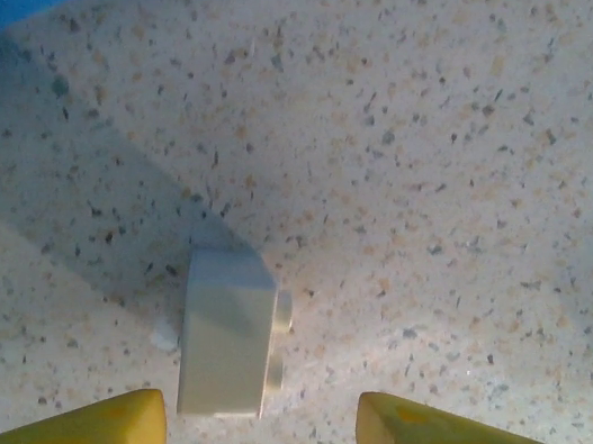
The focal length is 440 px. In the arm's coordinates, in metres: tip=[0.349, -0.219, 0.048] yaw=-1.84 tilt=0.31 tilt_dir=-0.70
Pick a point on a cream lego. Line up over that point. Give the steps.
Cream lego: pixel (226, 333)
Where the gripper would land: (257, 405)
Error right in the image ≈ -0.006 m
Error up in the image ≈ 0.017 m
Image right, in the arm's axes = (cos(yaw), sin(yaw)) = (cos(-1.84), sin(-1.84)) = (-0.266, -0.964)
Image up, in the arm's axes = (-sin(yaw), cos(yaw)) = (0.964, -0.266)
Move = error right × image right + error up × image up = -0.006 × (-0.266, -0.964) + 0.017 × (0.964, -0.266) = (0.018, 0.001) m
Target = tip + move = (0.349, -0.219) + (0.018, 0.001) = (0.367, -0.218) m
Distance to move = √(0.018² + 0.001²) = 0.018 m
Lined up before moving (within 0.02 m)? 0.018 < 0.02, so yes
